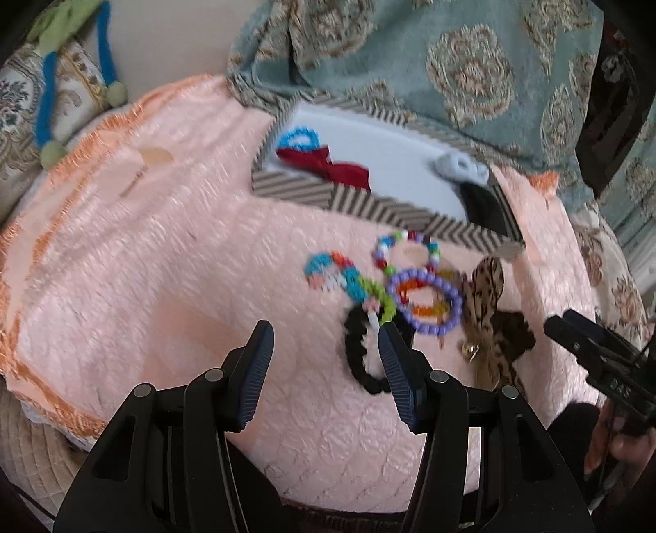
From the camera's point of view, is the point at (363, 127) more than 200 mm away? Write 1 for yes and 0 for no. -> 1
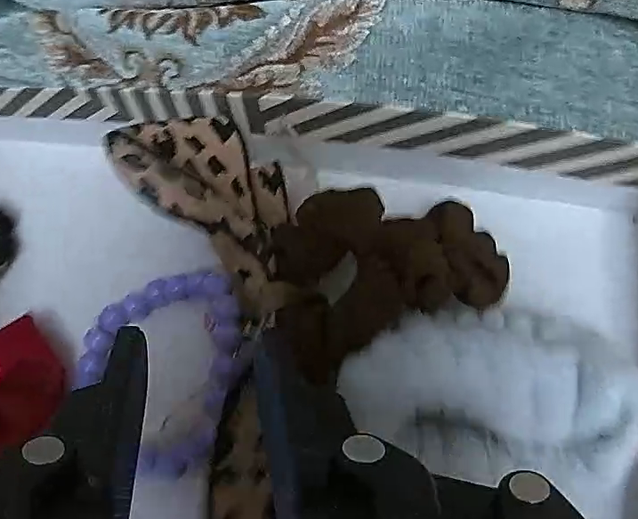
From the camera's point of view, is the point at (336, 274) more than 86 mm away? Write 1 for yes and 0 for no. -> 1
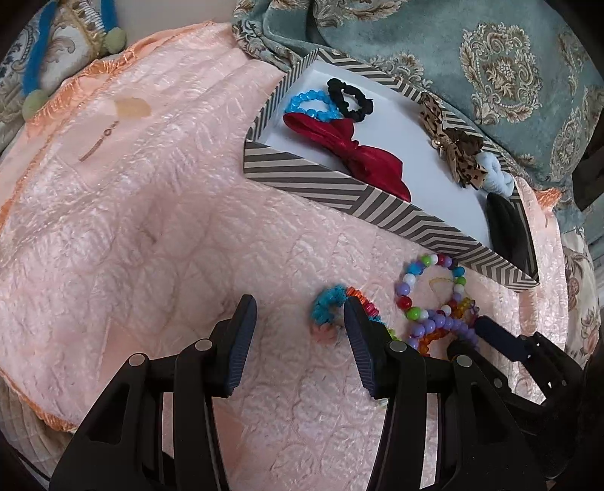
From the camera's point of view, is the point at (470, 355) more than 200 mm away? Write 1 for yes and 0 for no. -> 0
